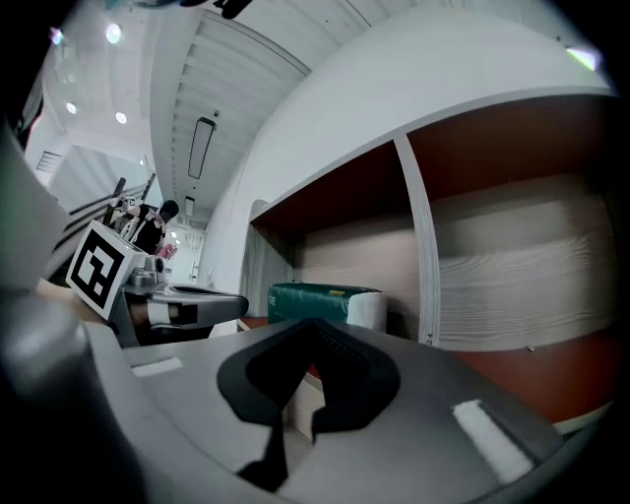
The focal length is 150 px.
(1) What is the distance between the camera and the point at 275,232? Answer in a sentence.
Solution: The point at 275,232 lies at roughly 0.349 meters from the camera.
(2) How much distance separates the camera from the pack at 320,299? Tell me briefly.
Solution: The pack at 320,299 sits 0.152 meters from the camera.
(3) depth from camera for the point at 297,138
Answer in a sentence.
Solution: From the look of it, the point at 297,138 is 0.544 meters from the camera.
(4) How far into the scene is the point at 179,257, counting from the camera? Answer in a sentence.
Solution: The camera's distance to the point at 179,257 comes out to 3.335 meters.
